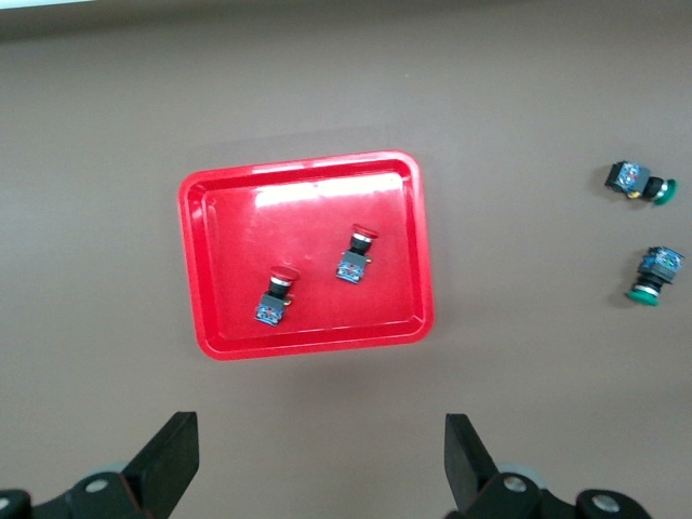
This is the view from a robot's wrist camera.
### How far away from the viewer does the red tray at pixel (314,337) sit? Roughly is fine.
about 23 in

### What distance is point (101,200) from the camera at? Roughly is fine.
about 24 in

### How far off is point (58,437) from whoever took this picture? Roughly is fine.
about 25 in

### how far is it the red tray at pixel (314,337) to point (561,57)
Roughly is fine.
about 20 in

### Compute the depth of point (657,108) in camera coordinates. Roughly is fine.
about 23 in

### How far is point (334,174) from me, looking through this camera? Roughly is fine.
about 23 in

